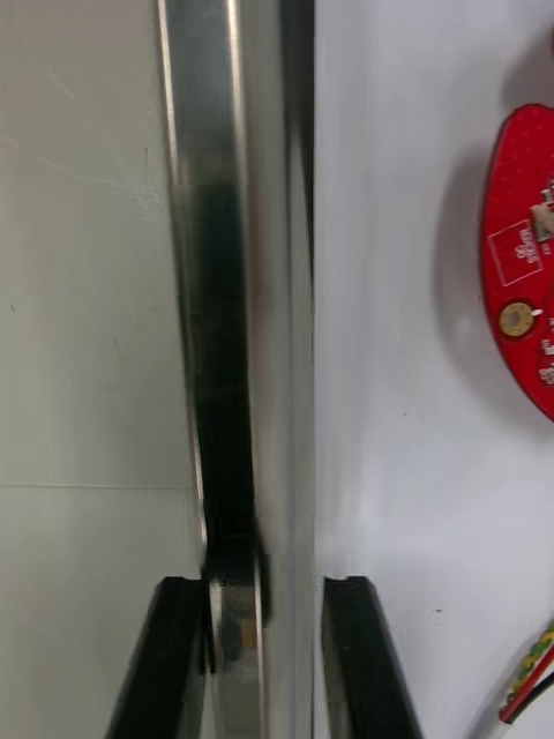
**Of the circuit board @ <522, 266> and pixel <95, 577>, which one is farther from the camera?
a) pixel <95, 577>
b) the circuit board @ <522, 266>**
a) pixel <95, 577>

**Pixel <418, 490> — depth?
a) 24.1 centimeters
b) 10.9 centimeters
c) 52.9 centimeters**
b) 10.9 centimeters

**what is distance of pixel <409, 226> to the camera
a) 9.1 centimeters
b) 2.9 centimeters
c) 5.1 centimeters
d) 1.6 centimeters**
a) 9.1 centimeters

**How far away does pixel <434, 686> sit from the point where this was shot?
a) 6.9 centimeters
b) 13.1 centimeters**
b) 13.1 centimeters

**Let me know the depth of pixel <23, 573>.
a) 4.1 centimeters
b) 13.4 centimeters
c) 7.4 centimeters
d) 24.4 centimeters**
b) 13.4 centimeters

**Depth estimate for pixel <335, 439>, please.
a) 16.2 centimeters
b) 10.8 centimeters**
b) 10.8 centimeters

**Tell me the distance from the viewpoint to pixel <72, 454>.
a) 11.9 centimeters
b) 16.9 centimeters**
a) 11.9 centimeters

